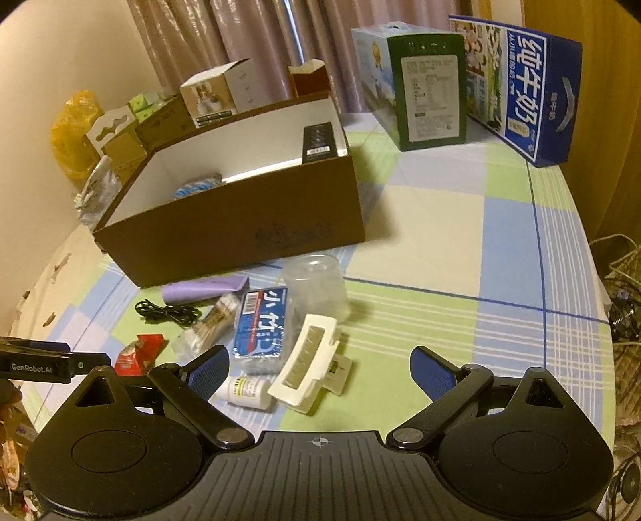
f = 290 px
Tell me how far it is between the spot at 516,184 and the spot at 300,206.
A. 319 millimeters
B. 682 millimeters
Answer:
A. 319 millimeters
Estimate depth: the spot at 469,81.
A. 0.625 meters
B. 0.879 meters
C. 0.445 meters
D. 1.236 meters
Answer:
C. 0.445 meters
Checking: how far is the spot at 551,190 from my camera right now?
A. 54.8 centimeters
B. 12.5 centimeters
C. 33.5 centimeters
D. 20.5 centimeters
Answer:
C. 33.5 centimeters
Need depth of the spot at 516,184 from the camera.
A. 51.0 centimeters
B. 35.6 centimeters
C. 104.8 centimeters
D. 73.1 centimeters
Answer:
B. 35.6 centimeters
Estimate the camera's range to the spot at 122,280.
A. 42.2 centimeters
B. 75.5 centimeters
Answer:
A. 42.2 centimeters
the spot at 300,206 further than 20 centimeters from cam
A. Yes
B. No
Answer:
A. Yes
